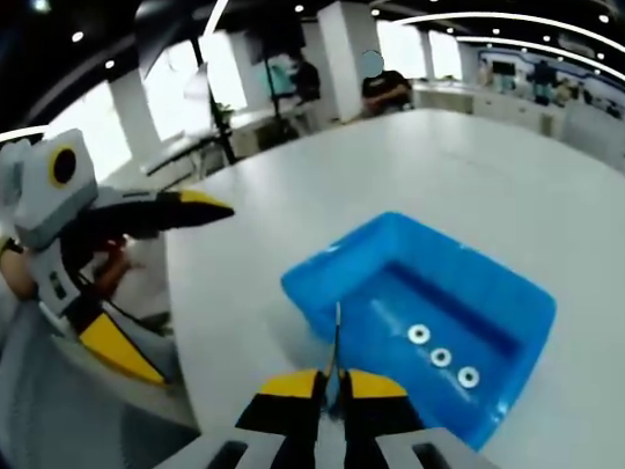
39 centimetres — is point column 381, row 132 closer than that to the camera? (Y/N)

N.

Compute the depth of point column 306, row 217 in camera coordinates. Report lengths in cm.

Around 35.0 centimetres.

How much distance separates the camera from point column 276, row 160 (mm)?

Around 633 millimetres.

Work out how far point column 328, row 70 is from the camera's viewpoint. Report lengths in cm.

Around 361.5 centimetres.

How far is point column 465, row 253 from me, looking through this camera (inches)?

Around 6.2 inches.

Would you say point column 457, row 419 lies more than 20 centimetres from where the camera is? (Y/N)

N.

